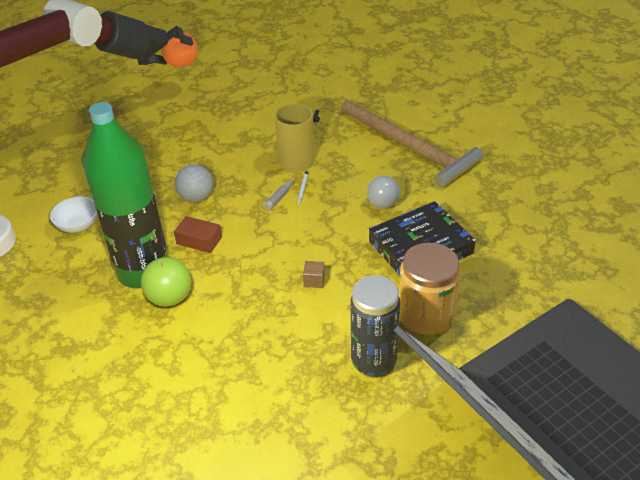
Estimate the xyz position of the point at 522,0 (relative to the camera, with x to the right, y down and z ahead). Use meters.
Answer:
(0.486, -0.575, 1.903)

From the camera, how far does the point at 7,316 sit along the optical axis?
1.222 m

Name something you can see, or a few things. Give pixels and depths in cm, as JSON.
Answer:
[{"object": "jar", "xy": [374, 325], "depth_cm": 103.5}, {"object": "hammer", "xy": [417, 145], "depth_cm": 146.7}]

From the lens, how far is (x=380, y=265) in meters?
1.275

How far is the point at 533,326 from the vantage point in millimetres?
1158

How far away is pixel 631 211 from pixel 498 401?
1.588ft

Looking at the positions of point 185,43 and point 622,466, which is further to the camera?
point 185,43

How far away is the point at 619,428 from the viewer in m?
1.028

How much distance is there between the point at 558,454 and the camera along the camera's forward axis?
3.297 ft

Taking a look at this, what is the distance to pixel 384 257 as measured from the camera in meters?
1.282

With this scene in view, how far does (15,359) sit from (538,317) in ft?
2.530

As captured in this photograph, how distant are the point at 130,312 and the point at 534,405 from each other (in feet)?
2.002

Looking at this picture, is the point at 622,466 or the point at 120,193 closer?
the point at 622,466

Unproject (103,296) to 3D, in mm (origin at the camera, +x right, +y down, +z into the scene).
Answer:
(-340, 89, 1246)

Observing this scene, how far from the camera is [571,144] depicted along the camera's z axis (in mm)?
1488

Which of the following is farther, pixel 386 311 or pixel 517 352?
pixel 517 352

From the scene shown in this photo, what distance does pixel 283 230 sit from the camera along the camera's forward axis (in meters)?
1.343

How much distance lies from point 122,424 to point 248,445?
17.7cm
